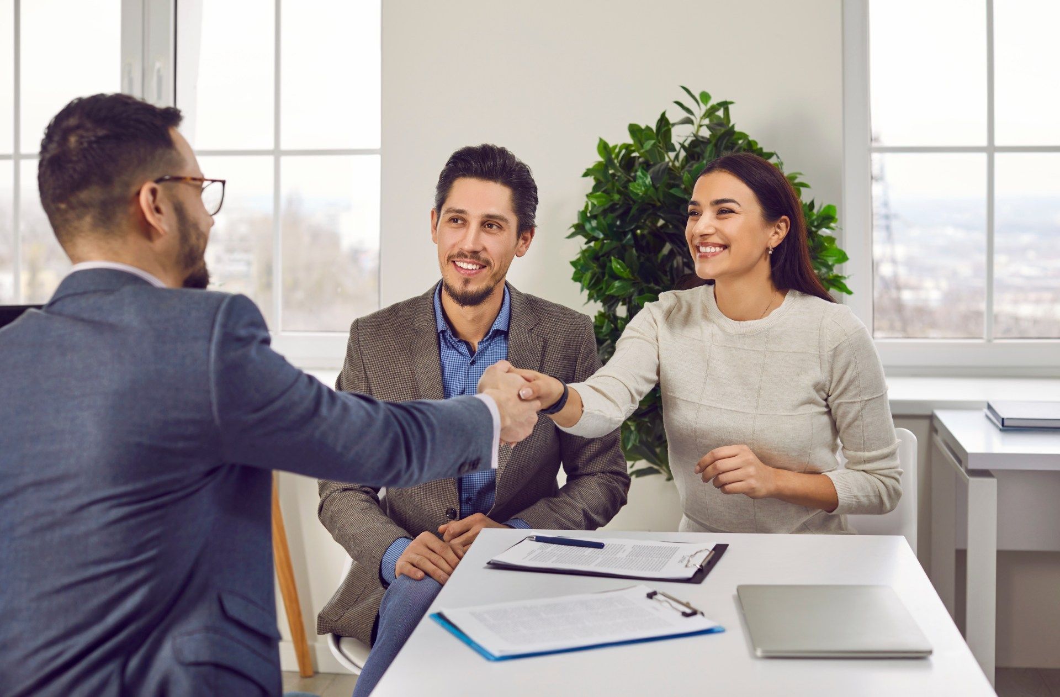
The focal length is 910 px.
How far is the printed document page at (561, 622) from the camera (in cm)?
121.3
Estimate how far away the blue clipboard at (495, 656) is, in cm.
118.3
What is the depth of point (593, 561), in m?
1.439
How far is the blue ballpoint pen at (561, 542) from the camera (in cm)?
158.3
